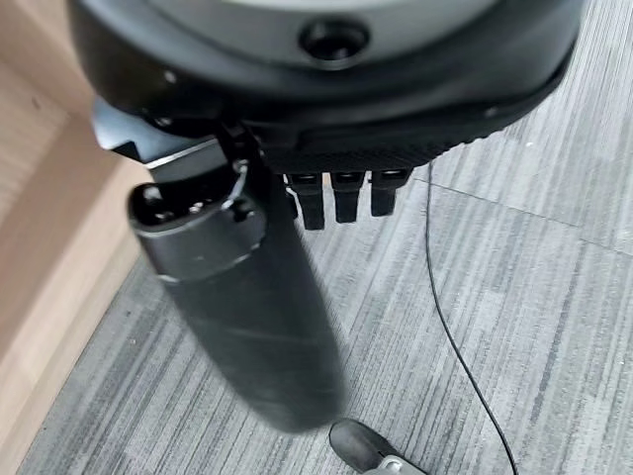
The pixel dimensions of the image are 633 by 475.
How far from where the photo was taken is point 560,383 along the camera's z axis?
1.714 feet

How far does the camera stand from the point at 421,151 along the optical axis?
0.205 feet

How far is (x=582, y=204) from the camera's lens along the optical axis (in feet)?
1.94

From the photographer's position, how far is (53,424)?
606 mm

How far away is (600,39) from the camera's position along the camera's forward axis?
2.219ft

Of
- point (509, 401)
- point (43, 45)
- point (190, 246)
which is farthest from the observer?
point (509, 401)

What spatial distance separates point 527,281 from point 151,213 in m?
0.67

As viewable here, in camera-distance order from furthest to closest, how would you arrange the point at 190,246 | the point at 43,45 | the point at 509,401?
the point at 509,401 > the point at 43,45 > the point at 190,246

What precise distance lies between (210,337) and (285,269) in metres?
0.03

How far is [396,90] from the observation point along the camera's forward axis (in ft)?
0.15

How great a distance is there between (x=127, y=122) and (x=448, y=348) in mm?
613

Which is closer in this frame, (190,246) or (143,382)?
(190,246)

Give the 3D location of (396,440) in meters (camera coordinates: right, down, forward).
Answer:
(0.141, 0.343, 0.533)

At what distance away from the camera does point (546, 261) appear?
0.57 m

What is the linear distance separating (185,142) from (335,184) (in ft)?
0.20

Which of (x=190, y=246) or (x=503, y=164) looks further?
(x=503, y=164)

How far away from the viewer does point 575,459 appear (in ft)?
1.61

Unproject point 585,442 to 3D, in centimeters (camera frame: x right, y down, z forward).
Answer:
(45.1, 32.7, 49.6)

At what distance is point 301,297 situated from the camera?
0.279 ft

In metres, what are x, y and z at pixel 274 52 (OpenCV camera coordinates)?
(-0.006, -0.028, 0.044)

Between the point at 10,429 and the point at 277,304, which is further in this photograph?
the point at 10,429

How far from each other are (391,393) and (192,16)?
0.61m

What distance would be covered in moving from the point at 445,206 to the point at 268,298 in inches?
24.57
